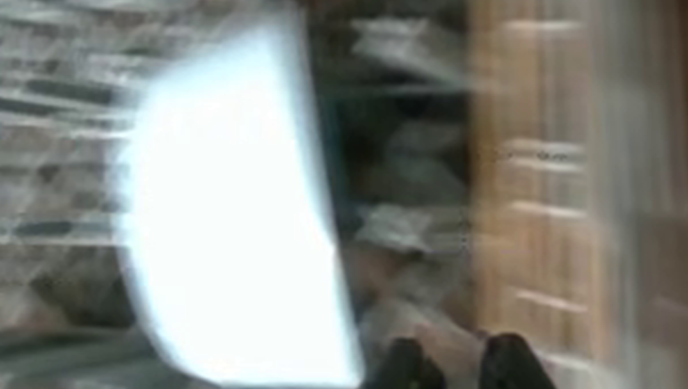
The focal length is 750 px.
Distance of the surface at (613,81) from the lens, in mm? 229 mm
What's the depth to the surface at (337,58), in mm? 298 mm
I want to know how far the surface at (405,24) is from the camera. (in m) 0.284 m
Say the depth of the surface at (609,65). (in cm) 22.5 cm
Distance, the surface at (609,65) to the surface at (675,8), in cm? 4.7 cm
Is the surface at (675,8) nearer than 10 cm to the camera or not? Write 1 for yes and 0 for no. 0
